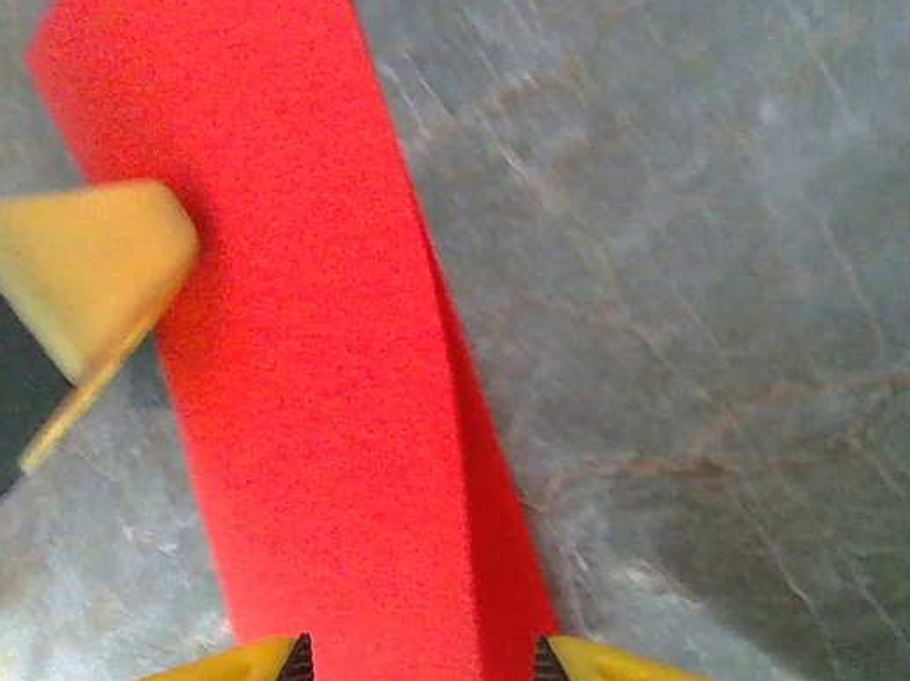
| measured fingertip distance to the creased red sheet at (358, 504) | 51mm |
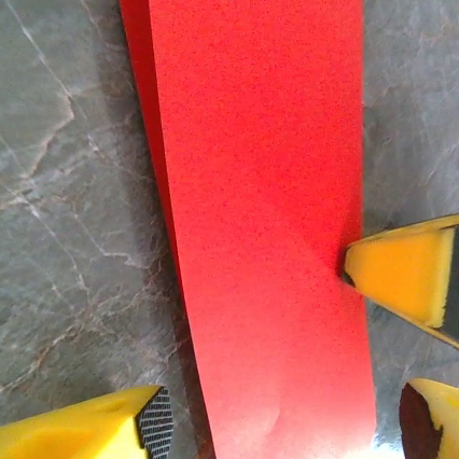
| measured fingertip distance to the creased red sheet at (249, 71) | 91mm |
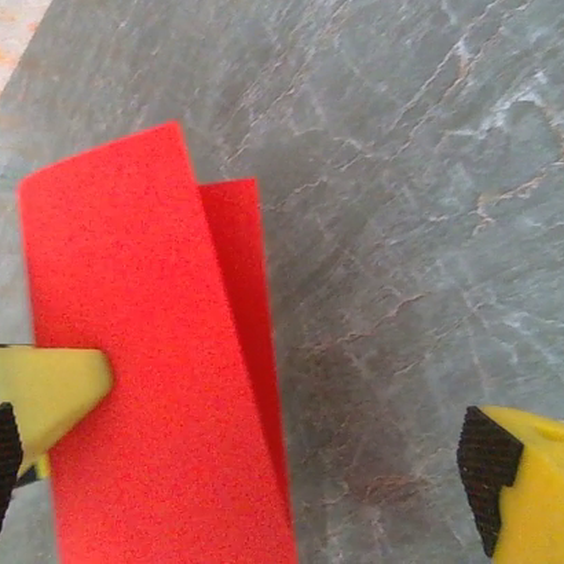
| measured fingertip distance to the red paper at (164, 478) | 98mm |
